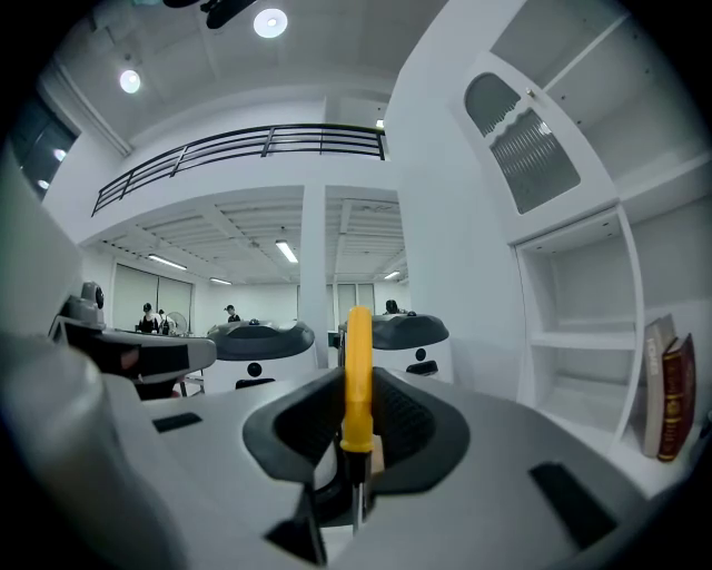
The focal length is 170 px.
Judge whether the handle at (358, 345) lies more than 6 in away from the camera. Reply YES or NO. NO.
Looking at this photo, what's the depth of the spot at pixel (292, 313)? 6158 mm.
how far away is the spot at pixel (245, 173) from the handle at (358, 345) It comes to 2308 mm.
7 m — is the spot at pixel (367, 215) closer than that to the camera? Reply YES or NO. YES.
